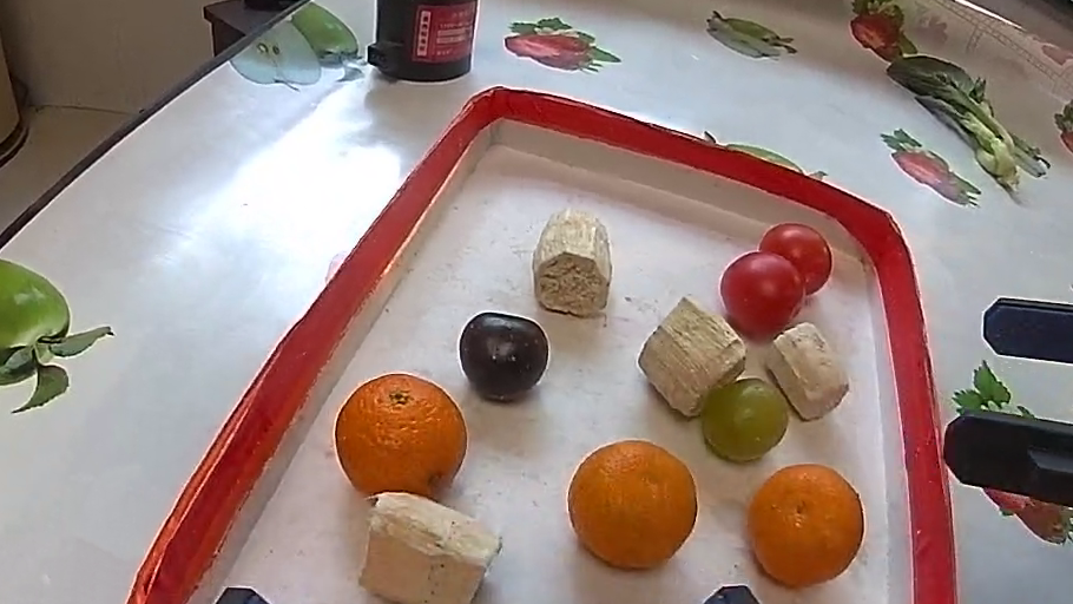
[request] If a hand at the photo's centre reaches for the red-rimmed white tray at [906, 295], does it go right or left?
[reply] right
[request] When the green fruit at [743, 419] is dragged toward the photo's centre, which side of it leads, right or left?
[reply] left
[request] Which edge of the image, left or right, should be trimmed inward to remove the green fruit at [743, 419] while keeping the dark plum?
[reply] right
